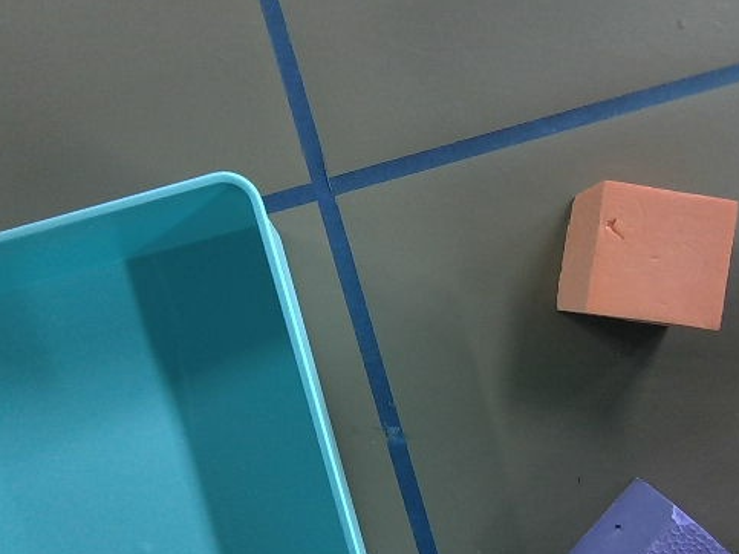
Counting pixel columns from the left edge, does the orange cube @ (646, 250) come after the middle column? Yes.
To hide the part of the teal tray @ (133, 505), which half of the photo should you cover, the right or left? Left.
